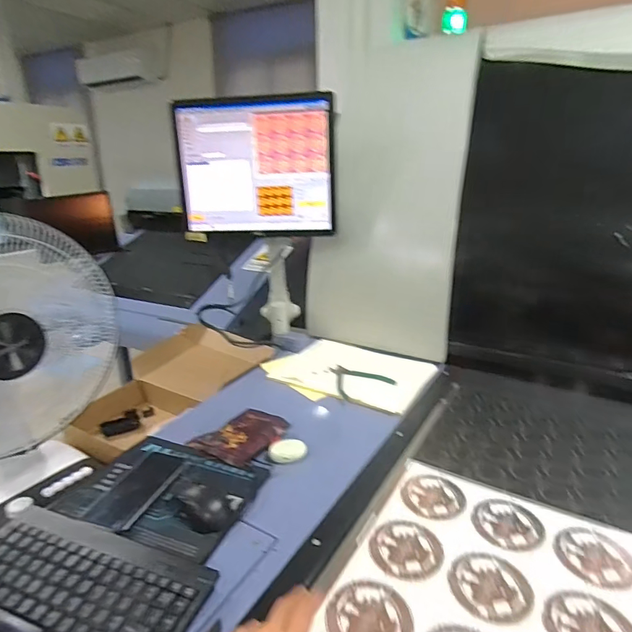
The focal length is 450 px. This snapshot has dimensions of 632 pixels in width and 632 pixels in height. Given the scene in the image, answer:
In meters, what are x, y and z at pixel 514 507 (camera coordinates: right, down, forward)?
(0.270, 0.260, 0.607)

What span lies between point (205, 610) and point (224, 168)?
853 millimetres

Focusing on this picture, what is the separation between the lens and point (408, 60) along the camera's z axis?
163.6cm

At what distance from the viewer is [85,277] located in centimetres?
97.6

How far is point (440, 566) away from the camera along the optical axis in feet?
1.729

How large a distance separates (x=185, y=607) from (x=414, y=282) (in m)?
0.799

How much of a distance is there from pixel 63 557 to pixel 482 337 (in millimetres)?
1854

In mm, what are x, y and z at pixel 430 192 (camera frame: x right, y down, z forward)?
(260, -280, 1010)

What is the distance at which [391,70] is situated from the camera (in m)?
1.676

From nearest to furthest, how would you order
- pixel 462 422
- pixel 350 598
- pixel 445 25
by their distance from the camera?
pixel 350 598, pixel 462 422, pixel 445 25

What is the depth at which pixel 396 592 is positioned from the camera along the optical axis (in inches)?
19.47

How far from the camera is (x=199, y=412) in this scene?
0.876 meters

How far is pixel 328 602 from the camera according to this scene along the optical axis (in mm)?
485

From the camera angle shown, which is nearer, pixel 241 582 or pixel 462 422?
pixel 241 582

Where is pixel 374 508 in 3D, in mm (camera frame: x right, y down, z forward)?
(81, 265, 616)

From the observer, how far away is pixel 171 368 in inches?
58.94

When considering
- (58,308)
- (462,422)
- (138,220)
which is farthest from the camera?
(138,220)

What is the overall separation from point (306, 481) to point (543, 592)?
1.072ft

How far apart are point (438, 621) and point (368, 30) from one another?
184.5cm

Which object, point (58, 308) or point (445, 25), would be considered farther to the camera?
point (445, 25)

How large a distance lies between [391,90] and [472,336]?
1104 millimetres

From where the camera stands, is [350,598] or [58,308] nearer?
[350,598]

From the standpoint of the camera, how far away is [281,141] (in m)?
0.983
